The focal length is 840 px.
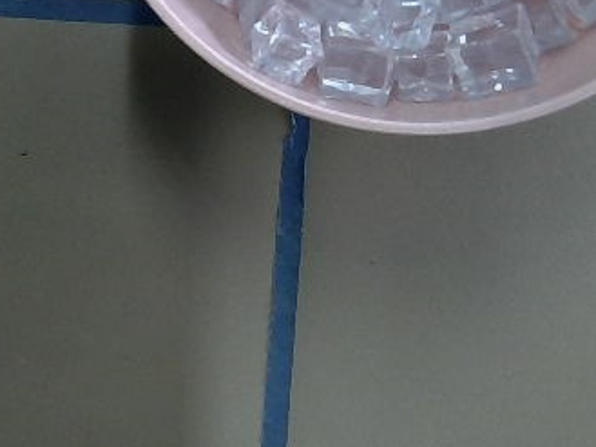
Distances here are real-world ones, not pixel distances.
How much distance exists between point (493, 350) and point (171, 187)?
0.475ft

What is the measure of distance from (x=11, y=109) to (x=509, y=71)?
19.6 centimetres

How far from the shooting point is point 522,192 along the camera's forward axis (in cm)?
34.1

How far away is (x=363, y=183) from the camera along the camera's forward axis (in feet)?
1.114

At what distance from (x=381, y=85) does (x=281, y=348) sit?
0.119 metres

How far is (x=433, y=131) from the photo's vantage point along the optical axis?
0.244m

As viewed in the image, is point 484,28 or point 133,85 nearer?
point 484,28

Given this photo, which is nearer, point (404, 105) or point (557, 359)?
point (404, 105)

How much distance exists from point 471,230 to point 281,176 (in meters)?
0.079

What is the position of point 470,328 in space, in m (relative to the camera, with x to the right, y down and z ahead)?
(0.068, 0.042, 0.343)

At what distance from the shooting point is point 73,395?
342 mm

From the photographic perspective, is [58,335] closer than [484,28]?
No

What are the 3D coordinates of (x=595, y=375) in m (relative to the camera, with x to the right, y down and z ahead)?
(0.117, 0.060, 0.344)

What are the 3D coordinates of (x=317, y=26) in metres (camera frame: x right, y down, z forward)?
(0.007, -0.066, 0.278)

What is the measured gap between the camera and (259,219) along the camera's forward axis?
34.0 centimetres

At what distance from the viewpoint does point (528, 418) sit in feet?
1.132

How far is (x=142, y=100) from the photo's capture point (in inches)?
13.27

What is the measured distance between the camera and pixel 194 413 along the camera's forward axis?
1.126 feet

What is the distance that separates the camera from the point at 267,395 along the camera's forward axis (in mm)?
343

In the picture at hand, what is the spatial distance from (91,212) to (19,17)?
8.6cm

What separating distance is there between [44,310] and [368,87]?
16.3 cm
